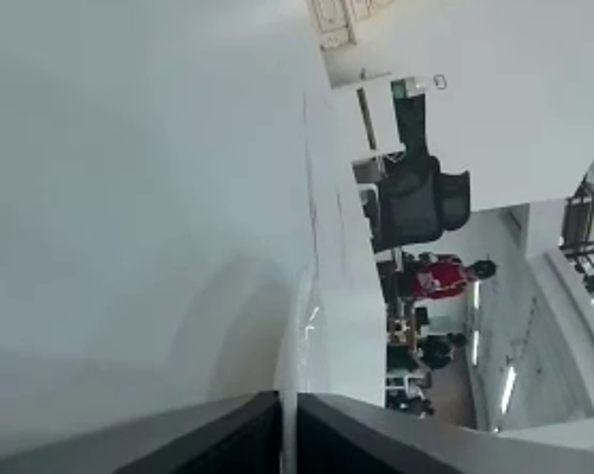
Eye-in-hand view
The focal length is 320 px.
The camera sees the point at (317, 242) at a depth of twenty-four centimetres.
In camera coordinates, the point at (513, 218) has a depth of four hundred thirty-three centimetres.
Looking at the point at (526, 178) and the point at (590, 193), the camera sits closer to the point at (526, 178).
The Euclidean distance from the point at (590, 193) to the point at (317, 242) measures four hundred eighty-six centimetres.
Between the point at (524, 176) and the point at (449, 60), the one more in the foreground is the point at (449, 60).
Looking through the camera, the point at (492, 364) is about four hundred forty-eight centimetres away.
